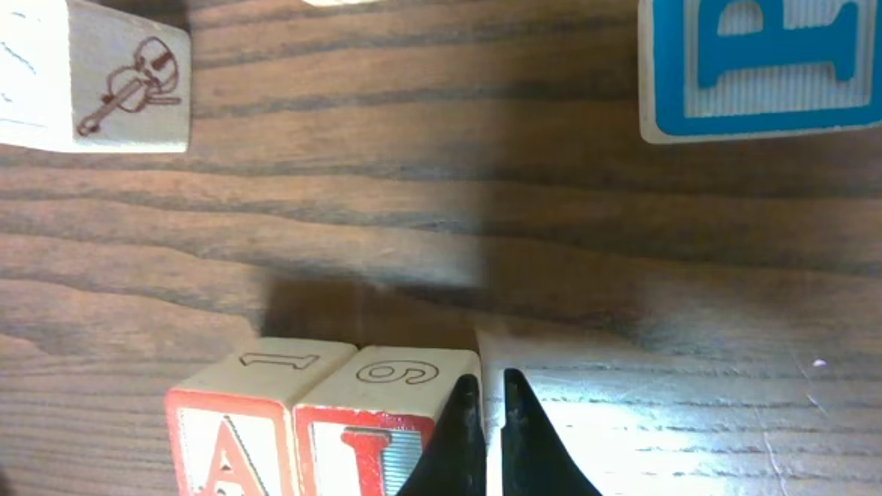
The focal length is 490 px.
- Report the horizontal and vertical correction that brings the gripper in line with the pale picture cube at pixel (95, 64). A rough figure will do. Reply in plain English.
- The lateral and vertical move bringing the gripper in line with the pale picture cube at pixel (95, 64) is 77 mm left and 62 mm up.
- How far to go forward till I'm level with the pale picture cube at pixel (95, 64)? A rough figure will do. Reply in plain English.
- In the pointing direction, the distance still to close between the jaws and the pale picture cube at pixel (95, 64) is 31 mm.
